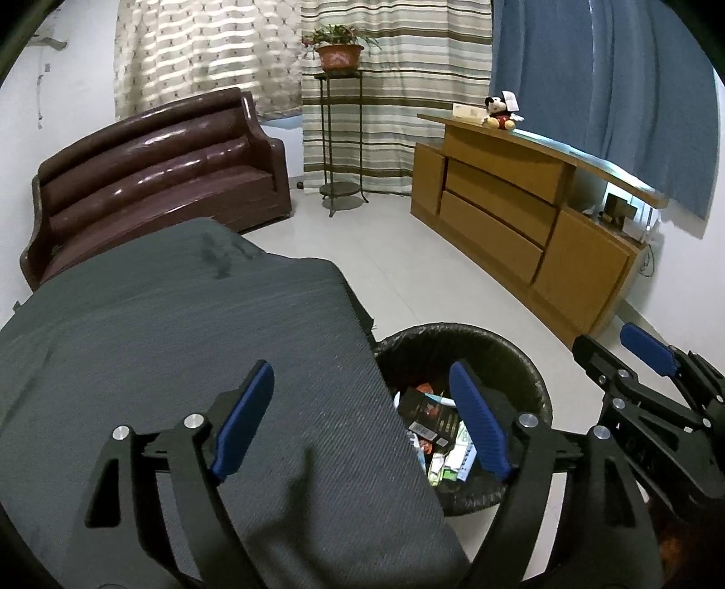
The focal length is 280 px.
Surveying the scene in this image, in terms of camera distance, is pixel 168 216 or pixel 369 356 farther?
pixel 168 216

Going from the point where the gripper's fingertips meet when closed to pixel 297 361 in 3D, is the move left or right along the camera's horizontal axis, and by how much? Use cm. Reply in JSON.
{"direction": "left", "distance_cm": 4.8}

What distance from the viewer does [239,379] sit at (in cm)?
18.2

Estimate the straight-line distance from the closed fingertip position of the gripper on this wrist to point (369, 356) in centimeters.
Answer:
7.1

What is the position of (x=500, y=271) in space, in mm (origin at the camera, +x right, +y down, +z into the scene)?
(619, -103, 1163)

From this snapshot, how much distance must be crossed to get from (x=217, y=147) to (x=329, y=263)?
1.912 metres

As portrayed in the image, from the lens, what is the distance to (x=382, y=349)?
1.107 ft

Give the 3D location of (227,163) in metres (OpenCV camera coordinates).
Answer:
(-0.941, -0.899, 1.611)

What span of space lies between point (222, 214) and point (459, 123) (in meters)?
1.329

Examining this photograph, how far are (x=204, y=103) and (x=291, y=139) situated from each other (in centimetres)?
77.2

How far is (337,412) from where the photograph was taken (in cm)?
16.5

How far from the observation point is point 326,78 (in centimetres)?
129.6

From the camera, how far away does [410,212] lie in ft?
5.767

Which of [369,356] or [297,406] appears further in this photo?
[369,356]

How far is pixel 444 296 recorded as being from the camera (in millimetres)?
1142

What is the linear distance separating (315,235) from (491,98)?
3.926ft

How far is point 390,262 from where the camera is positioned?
4.393 ft

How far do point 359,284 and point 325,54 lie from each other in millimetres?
1356

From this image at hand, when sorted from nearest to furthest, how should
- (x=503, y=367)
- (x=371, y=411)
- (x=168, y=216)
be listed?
1. (x=371, y=411)
2. (x=503, y=367)
3. (x=168, y=216)

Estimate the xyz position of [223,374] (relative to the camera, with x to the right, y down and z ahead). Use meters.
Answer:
(-0.105, 0.060, 0.184)

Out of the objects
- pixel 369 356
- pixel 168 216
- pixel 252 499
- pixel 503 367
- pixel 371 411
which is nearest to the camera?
pixel 252 499

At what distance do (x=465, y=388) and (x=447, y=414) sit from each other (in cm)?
27.7

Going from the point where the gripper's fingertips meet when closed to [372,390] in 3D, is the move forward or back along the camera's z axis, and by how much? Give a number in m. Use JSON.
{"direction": "forward", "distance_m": 0.048}

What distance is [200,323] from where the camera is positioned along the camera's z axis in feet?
0.729

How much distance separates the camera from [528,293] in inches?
40.79

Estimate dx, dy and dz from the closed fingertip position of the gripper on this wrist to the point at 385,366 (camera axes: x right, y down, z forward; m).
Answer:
(0.027, 0.058, 0.217)

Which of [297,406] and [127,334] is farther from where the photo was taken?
[127,334]
